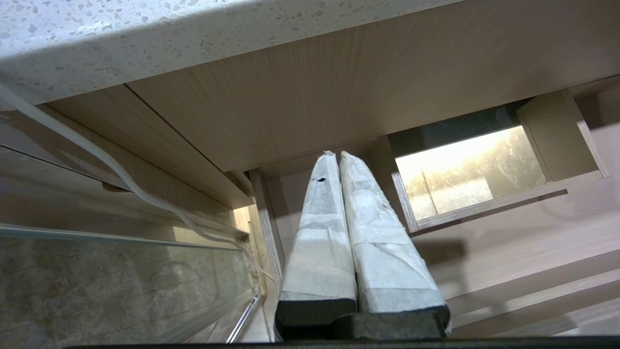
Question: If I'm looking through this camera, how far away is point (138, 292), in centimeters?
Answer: 85 cm

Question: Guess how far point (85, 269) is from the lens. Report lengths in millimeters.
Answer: 869 mm

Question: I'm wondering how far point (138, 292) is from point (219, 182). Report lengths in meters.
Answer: 0.59 m

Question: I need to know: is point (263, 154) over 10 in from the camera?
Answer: yes

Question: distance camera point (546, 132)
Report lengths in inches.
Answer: 26 in

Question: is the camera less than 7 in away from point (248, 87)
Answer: no

